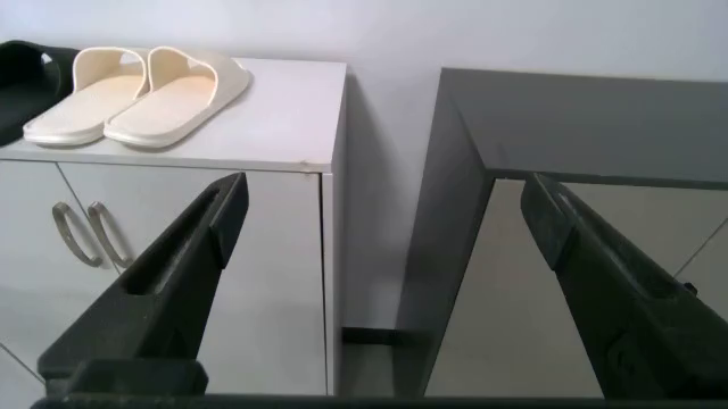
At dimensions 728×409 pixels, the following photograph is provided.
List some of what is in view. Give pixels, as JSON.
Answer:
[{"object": "cream slippers", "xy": [135, 92]}]

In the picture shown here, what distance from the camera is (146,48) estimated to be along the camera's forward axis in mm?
492

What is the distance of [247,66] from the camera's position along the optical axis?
1.654 ft
